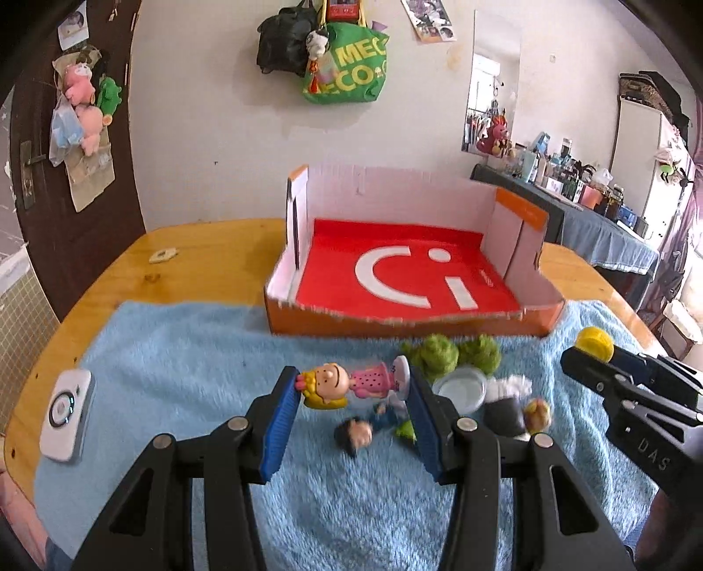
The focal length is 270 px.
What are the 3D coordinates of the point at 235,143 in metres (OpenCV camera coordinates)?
(-0.551, -0.762, 1.020)

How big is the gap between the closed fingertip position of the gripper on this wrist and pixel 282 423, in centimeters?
5.1

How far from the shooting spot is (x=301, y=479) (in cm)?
13.4

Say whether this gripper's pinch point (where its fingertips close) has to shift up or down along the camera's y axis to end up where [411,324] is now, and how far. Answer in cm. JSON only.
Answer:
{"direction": "up", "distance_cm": 2.1}

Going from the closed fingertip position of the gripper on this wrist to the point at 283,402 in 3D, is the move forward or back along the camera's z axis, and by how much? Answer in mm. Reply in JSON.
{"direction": "back", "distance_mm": 39}

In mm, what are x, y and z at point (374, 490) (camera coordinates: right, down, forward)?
(13, 110, 132)

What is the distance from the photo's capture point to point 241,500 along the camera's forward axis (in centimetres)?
4.6

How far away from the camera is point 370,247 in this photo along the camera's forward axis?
0.36 meters

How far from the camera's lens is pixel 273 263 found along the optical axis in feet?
1.09

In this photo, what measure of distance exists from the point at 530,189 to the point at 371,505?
44.42 inches

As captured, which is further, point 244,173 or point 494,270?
point 244,173

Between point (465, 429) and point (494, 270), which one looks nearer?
point (465, 429)

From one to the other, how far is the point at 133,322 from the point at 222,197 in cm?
119.1

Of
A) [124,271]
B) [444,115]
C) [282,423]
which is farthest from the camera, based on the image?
[444,115]

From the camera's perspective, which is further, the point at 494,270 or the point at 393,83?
the point at 393,83

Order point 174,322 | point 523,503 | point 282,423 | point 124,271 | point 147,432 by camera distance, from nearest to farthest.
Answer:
point 523,503 < point 282,423 < point 147,432 < point 174,322 < point 124,271

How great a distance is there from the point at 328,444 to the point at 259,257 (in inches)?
10.51

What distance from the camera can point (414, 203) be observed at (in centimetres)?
35.2

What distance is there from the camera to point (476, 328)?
200 millimetres

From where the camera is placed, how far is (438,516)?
0.382 feet

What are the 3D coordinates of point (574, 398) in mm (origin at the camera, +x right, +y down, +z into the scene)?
(202, 85, 171)

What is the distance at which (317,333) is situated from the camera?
0.702ft

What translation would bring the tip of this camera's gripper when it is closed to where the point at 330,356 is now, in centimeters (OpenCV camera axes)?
(-1.7, 0.7, 8.2)

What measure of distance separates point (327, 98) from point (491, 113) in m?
0.83

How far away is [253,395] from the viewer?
7.00 inches

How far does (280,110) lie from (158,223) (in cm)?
91.8

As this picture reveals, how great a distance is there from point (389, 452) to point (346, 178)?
320 millimetres
